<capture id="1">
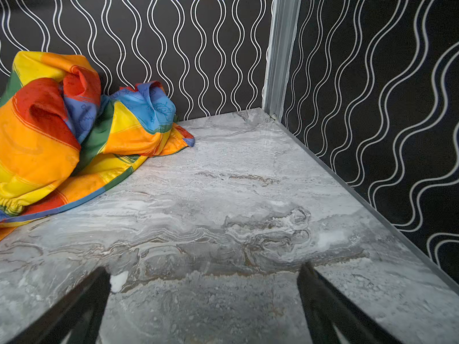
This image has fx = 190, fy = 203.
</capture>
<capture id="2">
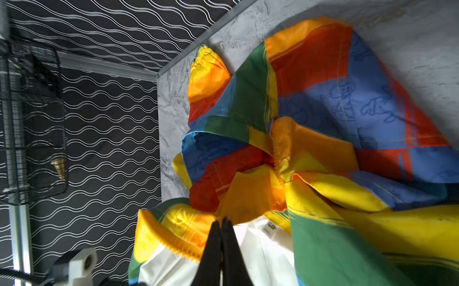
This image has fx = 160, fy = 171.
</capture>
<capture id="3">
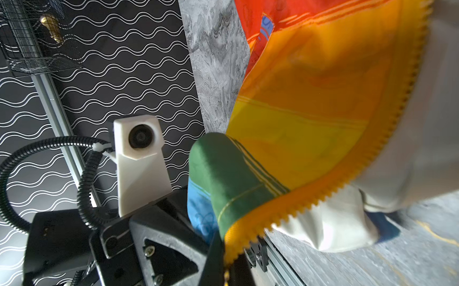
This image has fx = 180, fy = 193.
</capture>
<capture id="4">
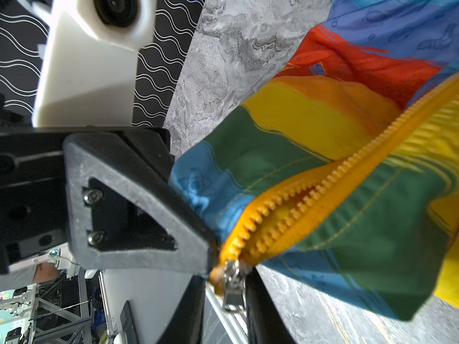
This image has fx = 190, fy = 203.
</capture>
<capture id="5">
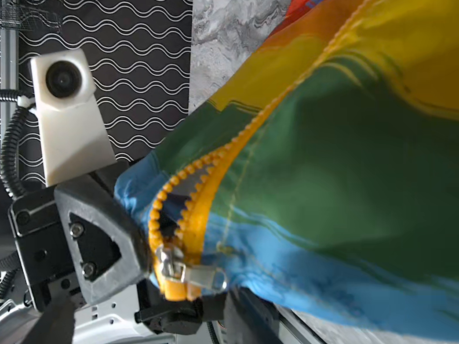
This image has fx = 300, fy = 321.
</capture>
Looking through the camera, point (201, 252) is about 10.5 cm away.
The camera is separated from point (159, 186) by 11.4 cm.
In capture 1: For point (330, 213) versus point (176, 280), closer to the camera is point (176, 280).
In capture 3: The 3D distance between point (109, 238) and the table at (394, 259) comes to 19.8 cm.
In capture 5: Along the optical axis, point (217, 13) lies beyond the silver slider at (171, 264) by 41.7 cm.
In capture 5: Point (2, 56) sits 47.8 cm from the camera.
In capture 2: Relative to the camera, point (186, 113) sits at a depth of 47.0 cm.
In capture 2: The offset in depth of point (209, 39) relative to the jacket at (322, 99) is 19.2 cm.
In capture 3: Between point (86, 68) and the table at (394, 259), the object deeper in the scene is point (86, 68).
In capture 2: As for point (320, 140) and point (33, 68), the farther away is point (33, 68).
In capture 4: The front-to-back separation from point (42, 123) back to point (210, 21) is 36.4 cm.
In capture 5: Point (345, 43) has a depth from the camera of 10.8 cm.
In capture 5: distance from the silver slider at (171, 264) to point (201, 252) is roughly 1.1 cm
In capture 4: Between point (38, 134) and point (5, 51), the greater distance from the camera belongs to point (5, 51).
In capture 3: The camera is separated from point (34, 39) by 43.4 cm.
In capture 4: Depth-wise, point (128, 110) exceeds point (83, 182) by 3.7 cm.
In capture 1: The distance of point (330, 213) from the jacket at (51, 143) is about 34.5 cm.
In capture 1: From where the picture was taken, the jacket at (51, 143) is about 20.4 cm away.
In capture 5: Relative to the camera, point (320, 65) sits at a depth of 10.7 cm.
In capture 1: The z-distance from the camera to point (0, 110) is 20.4 cm.
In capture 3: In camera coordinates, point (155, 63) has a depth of 55.6 cm.
